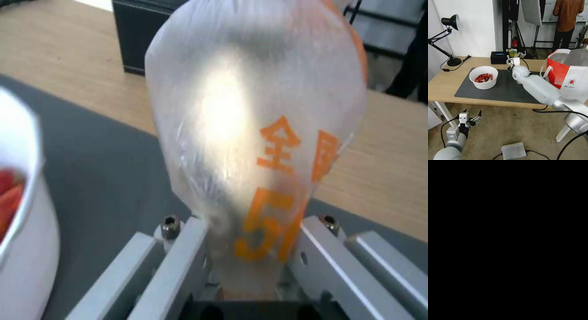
Operator: How far away does the point at (23, 81) sit from the point where this was shot? Tell me briefly.
Robot: Around 32.7 centimeters.
Operator: Is the point at (55, 244) more distant from the camera than 40 centimeters? Return a boolean.
Robot: false
Operator: For my depth test, please say which of the point at (92, 175) and the point at (32, 218) is the farther object. Tell me briefly.
Robot: Probably the point at (92, 175).
Operator: How far is the point at (351, 170) from where the picture was taken? Tell me briefly.
Robot: Maybe 31.1 centimeters.
Operator: Find the real distance, not the image one, between the point at (23, 81) and the point at (55, 244). Tell me briefly.
Robot: About 24.5 centimeters, straight-line.
